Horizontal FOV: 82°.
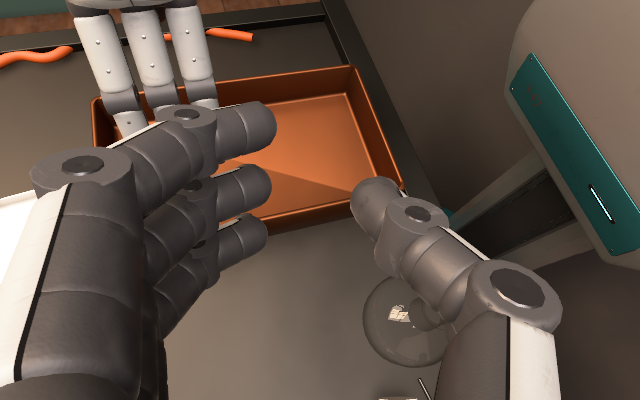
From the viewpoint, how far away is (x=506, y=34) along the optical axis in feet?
3.285

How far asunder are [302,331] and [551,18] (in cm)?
51.4

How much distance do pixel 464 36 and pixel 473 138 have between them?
32.1 centimetres

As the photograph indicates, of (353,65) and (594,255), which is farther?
(594,255)

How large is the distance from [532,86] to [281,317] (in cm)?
46.9

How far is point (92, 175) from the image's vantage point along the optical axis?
71 mm

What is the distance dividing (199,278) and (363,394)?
1.578 feet

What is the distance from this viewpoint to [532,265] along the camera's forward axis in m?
0.831

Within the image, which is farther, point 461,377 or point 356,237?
point 356,237

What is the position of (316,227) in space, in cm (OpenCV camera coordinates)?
(-0.6, 4.6, 61.0)

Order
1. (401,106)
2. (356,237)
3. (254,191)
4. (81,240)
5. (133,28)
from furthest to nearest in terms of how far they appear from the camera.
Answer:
(401,106), (356,237), (133,28), (254,191), (81,240)

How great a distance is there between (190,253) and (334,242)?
49.0 cm

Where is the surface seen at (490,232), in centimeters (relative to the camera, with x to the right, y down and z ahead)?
(42.5, 8.1, 91.8)

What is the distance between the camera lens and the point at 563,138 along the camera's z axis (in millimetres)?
455

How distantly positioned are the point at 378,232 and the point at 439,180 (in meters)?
1.436

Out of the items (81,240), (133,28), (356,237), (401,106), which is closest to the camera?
(81,240)

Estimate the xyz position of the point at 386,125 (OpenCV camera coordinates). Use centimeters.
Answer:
(12.2, -13.7, 67.7)

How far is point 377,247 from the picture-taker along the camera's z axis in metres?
0.120

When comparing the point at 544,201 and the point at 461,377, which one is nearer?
the point at 461,377

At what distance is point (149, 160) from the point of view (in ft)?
0.271

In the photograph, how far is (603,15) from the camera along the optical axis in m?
0.376

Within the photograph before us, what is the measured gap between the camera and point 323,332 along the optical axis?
1.788 ft

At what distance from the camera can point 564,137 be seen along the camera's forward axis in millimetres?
453
